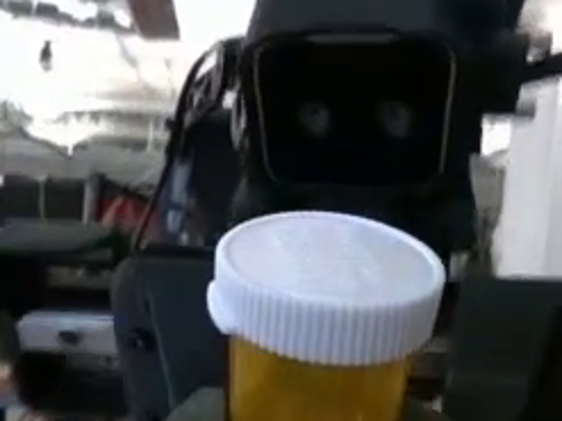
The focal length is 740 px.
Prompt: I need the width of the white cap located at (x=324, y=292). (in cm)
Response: About 2.5cm

